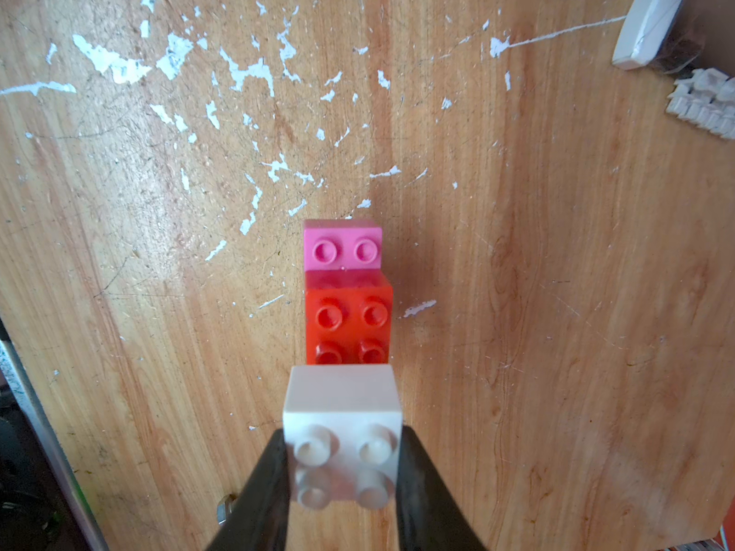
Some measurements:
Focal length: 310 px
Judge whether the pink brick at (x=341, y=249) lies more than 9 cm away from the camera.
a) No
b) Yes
b

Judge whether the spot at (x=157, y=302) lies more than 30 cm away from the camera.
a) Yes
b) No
b

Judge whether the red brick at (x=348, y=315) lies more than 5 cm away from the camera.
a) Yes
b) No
a

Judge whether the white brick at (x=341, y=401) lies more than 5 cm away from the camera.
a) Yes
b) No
a

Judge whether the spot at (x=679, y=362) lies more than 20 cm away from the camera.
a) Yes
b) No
a

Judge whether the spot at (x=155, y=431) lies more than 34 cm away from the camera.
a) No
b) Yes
a

